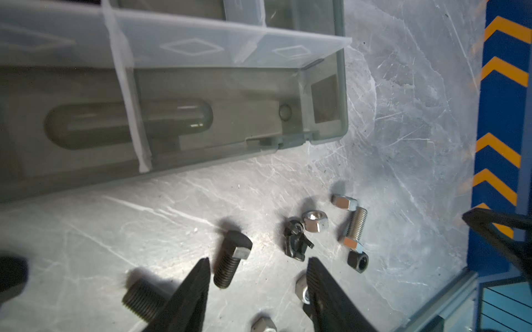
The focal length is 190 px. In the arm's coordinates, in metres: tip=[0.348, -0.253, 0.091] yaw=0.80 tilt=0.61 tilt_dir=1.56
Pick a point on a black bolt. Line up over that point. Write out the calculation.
Black bolt: at (237, 244)
Going straight down, the gripper lands at: (217, 220)
Gap right in the picture ≈ 0.009 m
Gap up in the picture ≈ -0.014 m
Picture right, in the arm's axes = (cos(yaw), sin(yaw)) = (cos(0.80), sin(0.80)) = (0.697, 0.717)
Picture up, in the arm's axes = (-sin(yaw), cos(yaw)) = (-0.717, 0.697)
Move = gap right · picture right + gap up · picture up = 0.009 · (0.697, 0.717) + (-0.014) · (-0.717, 0.697) = (0.016, -0.003) m
Target = tip + move = (0.348, -0.253) + (0.016, -0.003) = (0.364, -0.256) m
Length of the move = √(0.016² + (-0.003)²) = 0.016 m
Already lined up (within 0.02 m)? 0.016 < 0.02, so yes
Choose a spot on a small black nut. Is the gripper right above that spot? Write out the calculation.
Small black nut: at (357, 259)
Going straight down, the gripper lands at: (217, 220)
Gap right in the picture ≈ 0.176 m
Gap up in the picture ≈ -0.073 m
Picture right, in the arm's axes = (cos(yaw), sin(yaw)) = (cos(0.80), sin(0.80)) = (0.697, 0.717)
Picture up, in the arm's axes = (-sin(yaw), cos(yaw)) = (-0.717, 0.697)
Move = gap right · picture right + gap up · picture up = 0.176 · (0.697, 0.717) + (-0.073) · (-0.717, 0.697) = (0.175, 0.075) m
Target = tip + move = (0.348, -0.253) + (0.175, 0.075) = (0.523, -0.178) m
Length of the move = √(0.175² + 0.075²) = 0.190 m
Lined up (within 0.02 m)? 0.190 ≥ 0.02, so no
